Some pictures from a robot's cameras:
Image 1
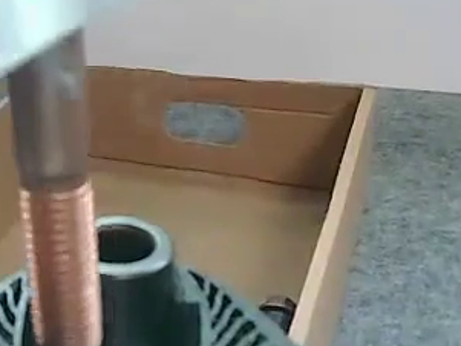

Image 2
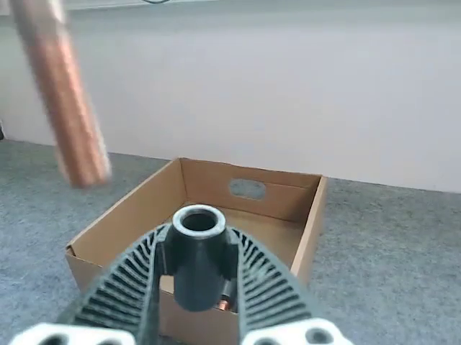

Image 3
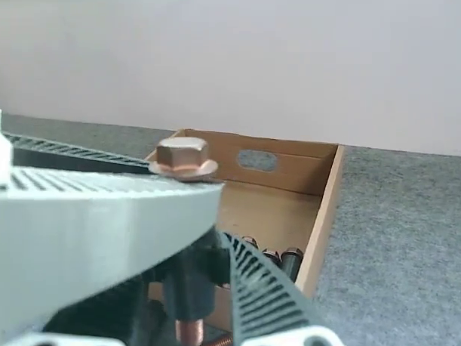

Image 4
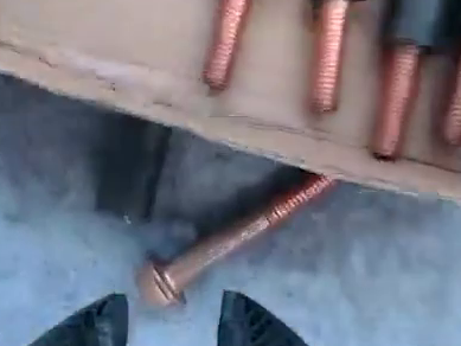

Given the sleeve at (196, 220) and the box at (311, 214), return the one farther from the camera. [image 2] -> the box
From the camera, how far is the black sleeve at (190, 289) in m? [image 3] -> about 0.109 meters
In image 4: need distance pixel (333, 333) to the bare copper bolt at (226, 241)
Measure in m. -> about 0.046 meters
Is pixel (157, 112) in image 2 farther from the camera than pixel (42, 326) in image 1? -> yep
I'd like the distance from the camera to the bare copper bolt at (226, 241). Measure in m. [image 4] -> about 0.171 meters
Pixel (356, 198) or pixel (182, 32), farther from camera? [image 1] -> pixel (182, 32)
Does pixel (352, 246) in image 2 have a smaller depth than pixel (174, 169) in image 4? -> nope
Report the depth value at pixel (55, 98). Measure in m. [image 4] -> about 0.180 meters
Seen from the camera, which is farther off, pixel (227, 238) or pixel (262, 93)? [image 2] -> pixel (262, 93)
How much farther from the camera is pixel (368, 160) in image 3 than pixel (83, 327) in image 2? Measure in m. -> 0.342 meters
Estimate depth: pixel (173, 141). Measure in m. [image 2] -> about 0.532 meters
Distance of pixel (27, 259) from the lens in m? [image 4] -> about 0.186 meters
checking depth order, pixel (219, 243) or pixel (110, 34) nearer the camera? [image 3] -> pixel (219, 243)
